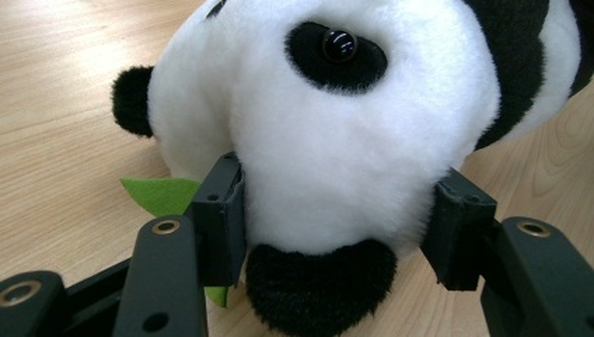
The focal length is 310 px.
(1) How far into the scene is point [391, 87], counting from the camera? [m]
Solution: ~0.081 meters.
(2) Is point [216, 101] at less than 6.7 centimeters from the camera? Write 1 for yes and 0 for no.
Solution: 0
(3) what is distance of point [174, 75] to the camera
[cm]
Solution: ~10.5 centimeters.
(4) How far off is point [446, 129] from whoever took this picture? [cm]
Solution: ~8.4 centimeters.
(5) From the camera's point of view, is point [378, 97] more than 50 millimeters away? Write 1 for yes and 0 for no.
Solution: 1
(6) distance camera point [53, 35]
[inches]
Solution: ~7.8 inches.
